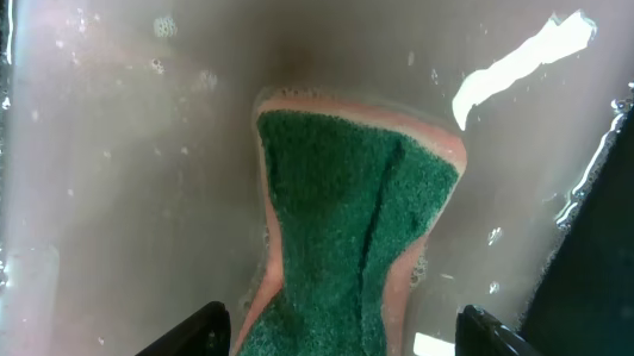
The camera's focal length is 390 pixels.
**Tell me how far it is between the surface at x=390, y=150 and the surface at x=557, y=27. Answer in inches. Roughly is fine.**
2 inches

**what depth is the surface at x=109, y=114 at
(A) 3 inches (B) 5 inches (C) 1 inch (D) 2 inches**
(B) 5 inches

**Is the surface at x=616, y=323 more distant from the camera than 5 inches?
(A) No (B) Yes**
(A) No

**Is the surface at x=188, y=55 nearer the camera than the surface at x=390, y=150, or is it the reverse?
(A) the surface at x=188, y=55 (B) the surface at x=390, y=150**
(B) the surface at x=390, y=150

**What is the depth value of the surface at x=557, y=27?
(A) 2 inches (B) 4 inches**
(B) 4 inches

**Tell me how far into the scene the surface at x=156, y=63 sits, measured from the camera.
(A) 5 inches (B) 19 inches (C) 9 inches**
(A) 5 inches

